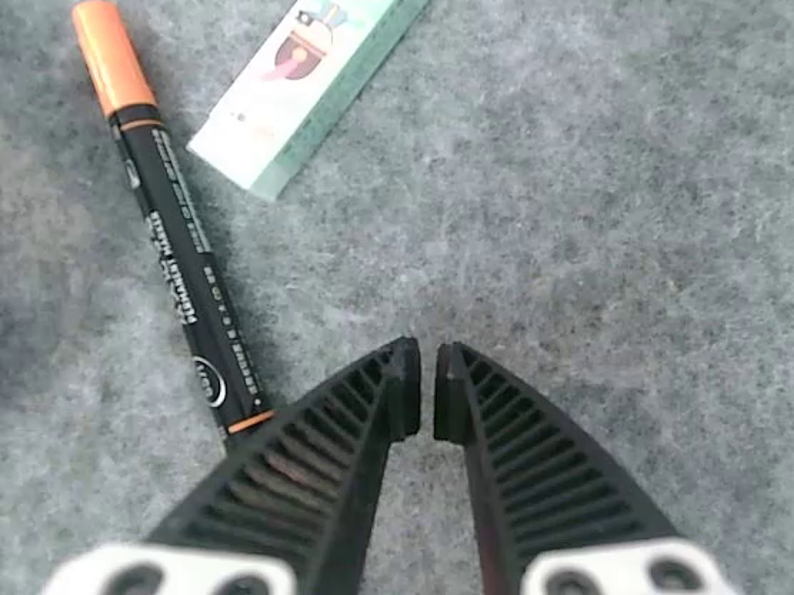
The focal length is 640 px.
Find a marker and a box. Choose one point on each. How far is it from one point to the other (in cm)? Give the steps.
Marker: pixel (179, 253), depth ≈ 13.7 cm
Box: pixel (307, 59), depth ≈ 13.5 cm
Offset across the image ≈ 4.9 cm
Depth offset = 13.7 − 13.5 = 0.2 cm
Straight-line distance = √(offset across the image² + depth offset²) = √(4.9² + 0.2²) = 4.9 cm
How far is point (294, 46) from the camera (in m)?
0.136
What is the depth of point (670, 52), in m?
0.153
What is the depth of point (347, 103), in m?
0.148
